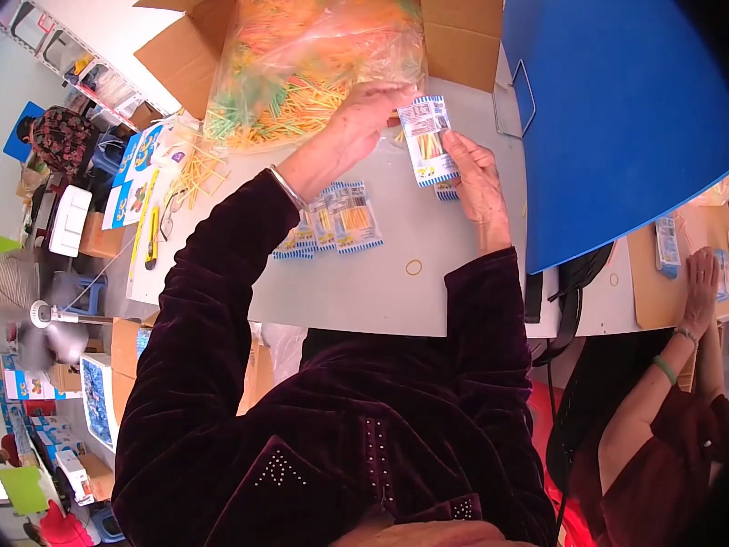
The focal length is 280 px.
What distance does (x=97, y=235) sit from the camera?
1.174 meters

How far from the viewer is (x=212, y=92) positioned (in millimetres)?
404

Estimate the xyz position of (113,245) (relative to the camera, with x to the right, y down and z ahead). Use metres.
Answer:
(-1.663, -0.184, 1.294)

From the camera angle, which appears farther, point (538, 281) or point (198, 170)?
point (198, 170)

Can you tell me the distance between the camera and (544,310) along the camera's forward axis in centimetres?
33.5

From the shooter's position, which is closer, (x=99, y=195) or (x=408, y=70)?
(x=408, y=70)

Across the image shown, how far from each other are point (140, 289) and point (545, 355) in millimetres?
803

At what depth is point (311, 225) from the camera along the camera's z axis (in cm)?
39.6

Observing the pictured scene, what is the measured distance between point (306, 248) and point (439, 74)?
381 mm

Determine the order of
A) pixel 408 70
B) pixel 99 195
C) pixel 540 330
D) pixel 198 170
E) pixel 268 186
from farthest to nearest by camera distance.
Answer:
pixel 99 195, pixel 198 170, pixel 408 70, pixel 540 330, pixel 268 186

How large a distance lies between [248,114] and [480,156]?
0.394m

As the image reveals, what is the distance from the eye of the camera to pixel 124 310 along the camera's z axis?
1.319 m

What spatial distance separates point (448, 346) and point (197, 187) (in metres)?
0.539

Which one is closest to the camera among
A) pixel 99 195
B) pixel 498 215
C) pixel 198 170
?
pixel 498 215

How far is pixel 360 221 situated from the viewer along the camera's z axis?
398mm

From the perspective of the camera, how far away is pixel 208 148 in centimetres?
48.0

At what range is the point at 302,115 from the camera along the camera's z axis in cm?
45.2

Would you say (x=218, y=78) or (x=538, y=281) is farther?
(x=218, y=78)

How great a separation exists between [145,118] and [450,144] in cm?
220.9

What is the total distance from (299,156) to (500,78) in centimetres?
45.3

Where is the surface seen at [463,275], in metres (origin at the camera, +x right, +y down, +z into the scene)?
(0.120, 0.003, 0.325)

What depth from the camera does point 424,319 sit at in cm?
36.3

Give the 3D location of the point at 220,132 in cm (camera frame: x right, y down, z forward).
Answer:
(-26.5, -26.7, 42.5)
